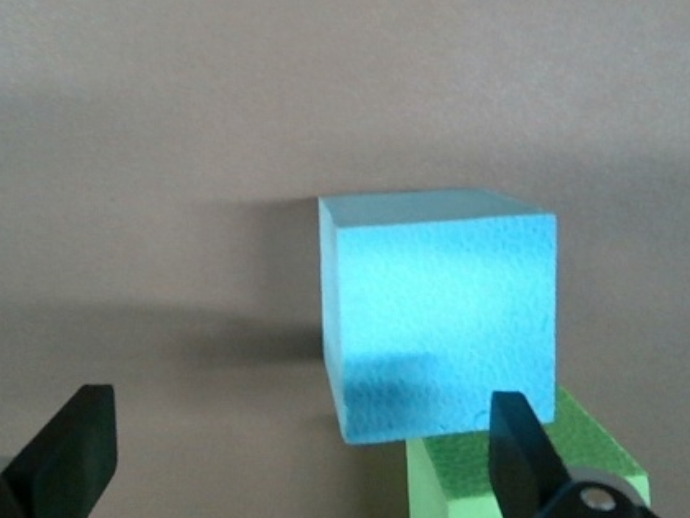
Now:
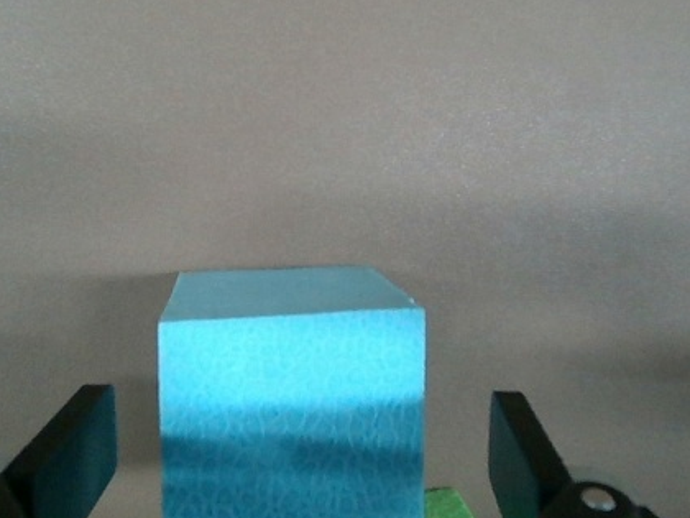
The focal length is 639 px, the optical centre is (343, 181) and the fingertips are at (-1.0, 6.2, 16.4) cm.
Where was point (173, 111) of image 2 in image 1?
[308, 53]
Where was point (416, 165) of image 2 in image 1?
[523, 96]
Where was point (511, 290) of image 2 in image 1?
[609, 207]
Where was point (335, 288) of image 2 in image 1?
[467, 204]
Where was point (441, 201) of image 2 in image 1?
[545, 128]
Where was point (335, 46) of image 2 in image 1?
out of view
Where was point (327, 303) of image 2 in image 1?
[471, 212]
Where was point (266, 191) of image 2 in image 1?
[392, 123]
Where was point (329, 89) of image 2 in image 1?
[444, 29]
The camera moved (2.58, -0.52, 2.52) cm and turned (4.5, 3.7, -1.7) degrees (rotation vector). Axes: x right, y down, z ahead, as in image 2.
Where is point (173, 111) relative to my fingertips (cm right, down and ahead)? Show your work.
In image 1: (308, 53)
Lens distortion: small
Corrected for the turn = (308, 53) rotated by (-4.5, -3.7, 1.7) degrees = (270, 102)
Shift in x = 270 − 173 = 97 px
Pixels from centre = 270 − 343 = -73 px
Depth = (focal length × move right − pixels from centre × move ahead) / shift = (639 × 2.58 − (-73) × 2.52) / 97 = (1648.62 − (-183.96)) / 97 = 1832.58 / 97 = 18.9 cm
Right of the camera = (x − centre x) × depth / focal length = (173 − 343) × 18.9 / 639 = -5.0 cm
Down from the camera = (y − centre y) × depth / focal length = (111 − 181) × 18.9 / 639 = -2.1 cm
Offset = (right, down, depth) − fingertips = (-5.0, -2.1, 18.9) − (-1.0, 6.2, 16.4) = (-4.0, -8.3, 2.5) cm
Would the fingertips close on that exact spot? no
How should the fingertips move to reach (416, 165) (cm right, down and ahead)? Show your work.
In image 1: (523, 96)
Lens distortion: small
Corrected for the turn = (523, 96) rotated by (-4.5, -3.7, 1.7) degrees = (480, 152)
Shift in x = 480 − 416 = 64 px
Pixels from centre = 480 − 343 = 137 px
Depth = (focal length × move right − pixels from centre × move ahead) / shift = (639 × 2.58 − 137 × 2.52) / 64 = (1648.62 − 345.24) / 64 = 1303.38 / 64 = 20.4 cm
Right of the camera = (x − centre x) × depth / focal length = (416 − 343) × 20.4 / 639 = 2.3 cm
Down from the camera = (y − centre y) × depth / focal length = (165 − 181) × 20.4 / 639 = -0.5 cm
Offset = (right, down, depth) − fingertips = (2.3, -0.5, 20.4) − (-1.0, 6.2, 16.4) = (3.3, -6.7, 4.0) cm
Would the fingertips close on that exact spot? no
